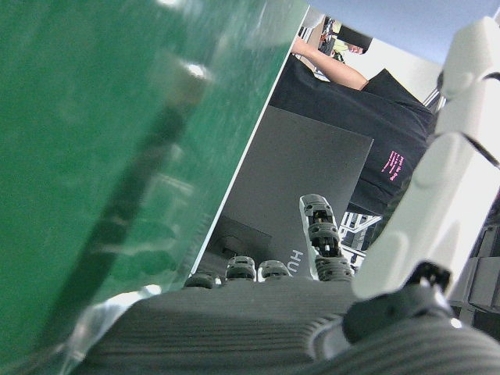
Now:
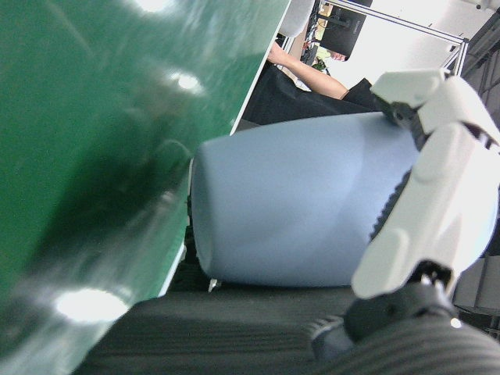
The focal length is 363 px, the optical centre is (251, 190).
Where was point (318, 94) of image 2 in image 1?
[337, 85]
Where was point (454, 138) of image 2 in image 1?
moved
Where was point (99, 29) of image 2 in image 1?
out of view
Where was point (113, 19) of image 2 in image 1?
out of view
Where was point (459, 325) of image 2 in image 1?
on the gripper
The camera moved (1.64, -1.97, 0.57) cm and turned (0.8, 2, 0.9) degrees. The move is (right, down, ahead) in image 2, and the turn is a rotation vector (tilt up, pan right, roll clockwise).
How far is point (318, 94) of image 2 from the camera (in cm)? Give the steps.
Match in image 1: (337, 85)
Lens distortion: small
Corrected for the turn = (337, 85) rotated by (-0.8, -2, -0.9) degrees = (322, 90)
Disparity in x = 322 - 318 = 4 px, too small to triangulate
Estimated depth ≈ 141.6 cm
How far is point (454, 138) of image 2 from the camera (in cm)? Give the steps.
Match in image 1: it moved, so can't triangulate
Estimated depth ≈ 8.1 cm
